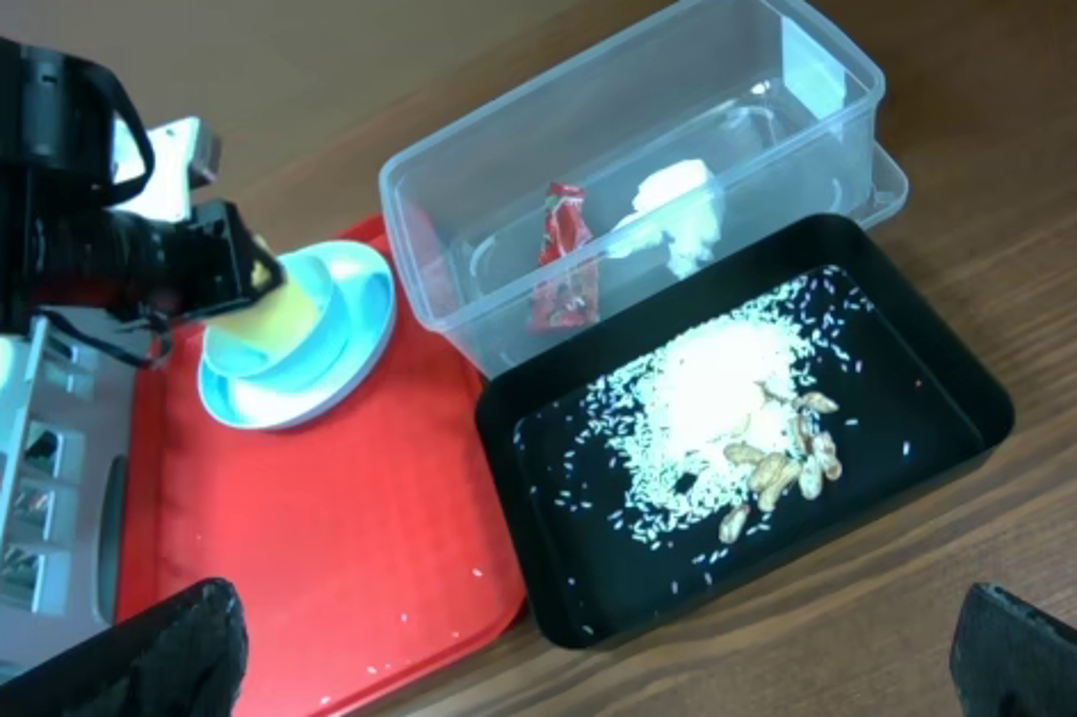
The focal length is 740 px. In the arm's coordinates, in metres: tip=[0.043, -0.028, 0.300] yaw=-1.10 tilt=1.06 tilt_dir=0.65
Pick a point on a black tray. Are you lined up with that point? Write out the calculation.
Black tray: at (948, 393)
Going straight down, the gripper lands: below the image
Gap right in the image ~ 0.107 m
Gap up in the image ~ 0.189 m
Image right, in the arm's axes = (cos(yaw), sin(yaw)) = (cos(-1.10), sin(-1.10)) = (0.454, -0.891)
Image up, in the arm's axes = (-sin(yaw), cos(yaw)) = (0.891, 0.454)
Move = gap right * image right + gap up * image up = 0.107 * (0.454, -0.891) + 0.189 * (0.891, 0.454) = (0.217, -0.010) m
New position = tip + move = (0.043, -0.028) + (0.217, -0.010) = (0.260, -0.038) m
Length of the move = sqrt(0.217**2 + (-0.010)**2) = 0.217 m
Lined up (within 0.02 m)? 0.217 >= 0.02, so no
